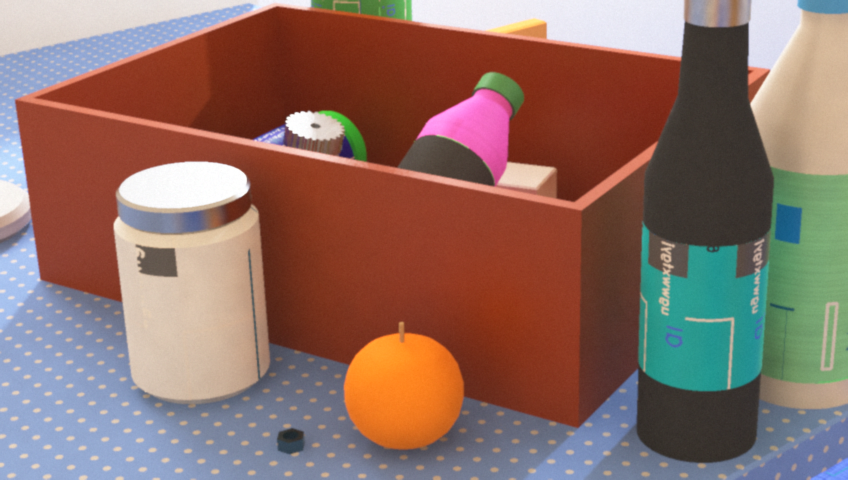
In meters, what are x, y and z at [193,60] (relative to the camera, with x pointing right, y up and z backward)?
(-0.158, 0.123, -1.027)

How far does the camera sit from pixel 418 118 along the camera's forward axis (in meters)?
1.063

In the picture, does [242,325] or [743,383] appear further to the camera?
[242,325]

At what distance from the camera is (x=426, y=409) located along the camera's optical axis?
0.721m

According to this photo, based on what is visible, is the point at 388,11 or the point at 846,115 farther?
the point at 388,11

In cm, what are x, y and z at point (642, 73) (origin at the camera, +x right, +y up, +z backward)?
(14.0, 10.6, -95.6)

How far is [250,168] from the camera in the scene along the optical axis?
0.821 meters

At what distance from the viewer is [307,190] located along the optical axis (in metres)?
0.804

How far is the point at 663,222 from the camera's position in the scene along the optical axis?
691 millimetres

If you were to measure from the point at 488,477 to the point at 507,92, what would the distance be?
0.283 m

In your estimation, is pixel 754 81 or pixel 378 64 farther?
pixel 378 64

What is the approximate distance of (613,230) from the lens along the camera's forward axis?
75.4cm

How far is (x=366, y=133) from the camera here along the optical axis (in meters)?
1.093

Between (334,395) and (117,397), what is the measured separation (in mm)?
117

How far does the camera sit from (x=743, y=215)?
680 mm

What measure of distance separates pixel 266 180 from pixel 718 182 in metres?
0.262

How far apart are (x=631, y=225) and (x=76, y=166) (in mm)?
340

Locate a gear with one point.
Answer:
(314,133)

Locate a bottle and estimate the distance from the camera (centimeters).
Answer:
(705,251), 68.5 centimeters
